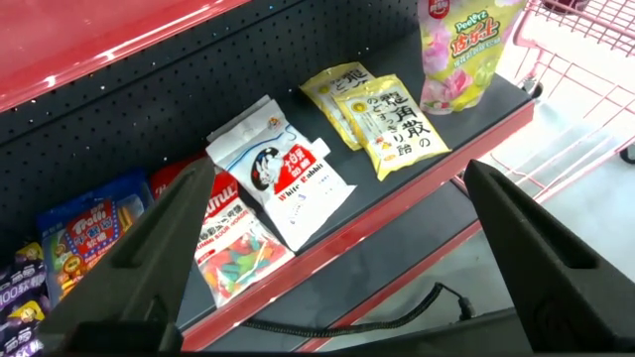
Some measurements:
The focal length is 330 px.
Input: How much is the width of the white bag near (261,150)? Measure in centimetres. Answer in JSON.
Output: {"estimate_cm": 12.3}
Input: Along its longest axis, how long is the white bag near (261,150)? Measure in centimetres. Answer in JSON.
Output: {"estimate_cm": 22.0}
